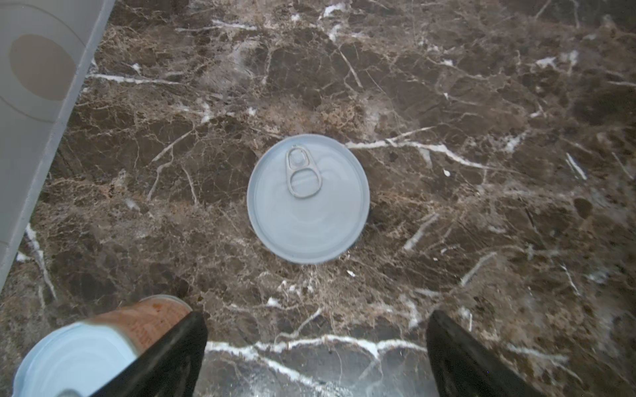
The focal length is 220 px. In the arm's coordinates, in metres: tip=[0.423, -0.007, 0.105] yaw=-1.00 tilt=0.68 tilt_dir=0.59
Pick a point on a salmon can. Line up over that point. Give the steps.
Salmon can: at (82, 354)
Going straight down, the gripper lands at: (314, 288)
Error right in the image ≈ -0.131 m
Error up in the image ≈ -0.024 m
Image right, in the arm's axes = (cos(yaw), sin(yaw)) = (cos(-1.00), sin(-1.00)) = (0.540, -0.841)
Image up, in the arm's axes = (-sin(yaw), cos(yaw)) = (0.841, 0.540)
Move = error right * image right + error up * image up = -0.131 * (0.540, -0.841) + (-0.024) * (0.841, 0.540) = (-0.091, 0.097) m
Goal = tip + move = (0.423, -0.007) + (-0.091, 0.097) = (0.332, 0.090) m
Distance to move = sqrt((-0.091)^2 + 0.097^2) = 0.133 m
Already lined up (within 0.02 m)? 0.133 >= 0.02, so no
